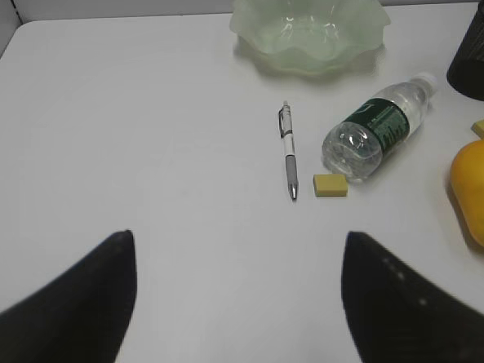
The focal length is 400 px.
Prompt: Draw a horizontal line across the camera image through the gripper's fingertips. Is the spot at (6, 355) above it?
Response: no

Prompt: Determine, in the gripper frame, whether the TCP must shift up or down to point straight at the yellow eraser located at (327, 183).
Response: down

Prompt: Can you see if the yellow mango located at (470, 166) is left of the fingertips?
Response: no

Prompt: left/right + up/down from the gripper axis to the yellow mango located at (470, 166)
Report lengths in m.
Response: 0.226 m right / 0.078 m down

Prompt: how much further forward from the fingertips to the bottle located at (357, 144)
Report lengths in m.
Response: 0.277 m

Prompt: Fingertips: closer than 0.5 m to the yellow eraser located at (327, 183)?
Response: yes

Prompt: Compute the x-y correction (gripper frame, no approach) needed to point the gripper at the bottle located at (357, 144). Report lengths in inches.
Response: 4.9 in right / 2.5 in down

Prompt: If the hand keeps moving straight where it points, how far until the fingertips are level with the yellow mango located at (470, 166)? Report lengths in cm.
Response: 25.5 cm

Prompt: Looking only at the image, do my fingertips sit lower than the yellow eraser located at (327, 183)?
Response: yes

